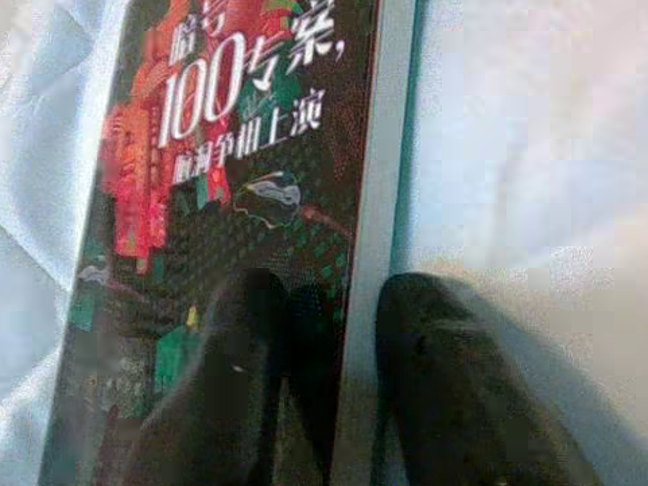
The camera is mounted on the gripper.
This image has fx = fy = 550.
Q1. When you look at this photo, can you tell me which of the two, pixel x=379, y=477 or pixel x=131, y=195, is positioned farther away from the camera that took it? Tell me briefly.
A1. Pixel x=131, y=195 is the more distant one.

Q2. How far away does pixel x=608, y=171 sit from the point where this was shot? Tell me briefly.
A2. 0.085 meters or so.

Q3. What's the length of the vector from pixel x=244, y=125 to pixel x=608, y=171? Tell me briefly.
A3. Somewhere around 0.080 meters.

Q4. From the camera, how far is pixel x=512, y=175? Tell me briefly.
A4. The depth is 0.095 meters.

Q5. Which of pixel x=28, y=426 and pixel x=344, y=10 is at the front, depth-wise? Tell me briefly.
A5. It looks like pixel x=344, y=10 is nearer.

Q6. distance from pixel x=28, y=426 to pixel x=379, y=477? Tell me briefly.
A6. Best guess: 0.156 meters.

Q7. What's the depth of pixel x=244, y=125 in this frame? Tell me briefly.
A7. About 0.132 meters from the camera.

